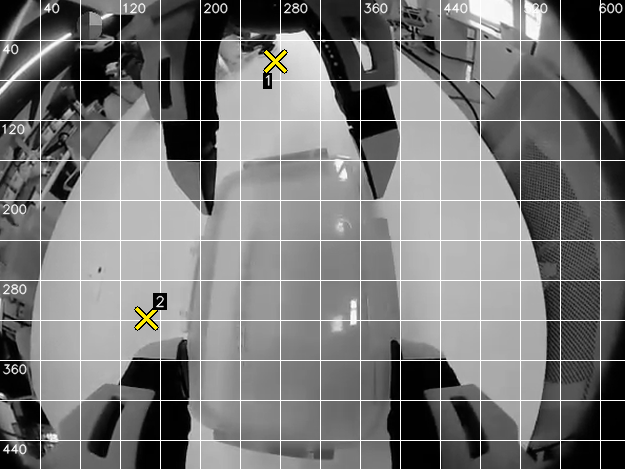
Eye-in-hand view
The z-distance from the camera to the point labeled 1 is 18.6 in.
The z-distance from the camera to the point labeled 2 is 7.5 in.
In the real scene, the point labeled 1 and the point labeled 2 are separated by 25.5 in, point to point.
